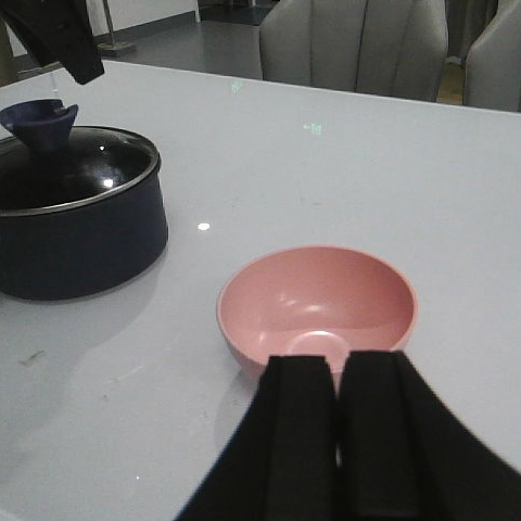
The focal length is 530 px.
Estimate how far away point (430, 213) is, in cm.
58.5
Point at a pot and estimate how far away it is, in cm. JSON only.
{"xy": [73, 217], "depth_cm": 40.8}
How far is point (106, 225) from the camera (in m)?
0.429
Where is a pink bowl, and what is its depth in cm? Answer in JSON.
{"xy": [329, 301], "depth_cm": 42.3}
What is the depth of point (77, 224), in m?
0.413
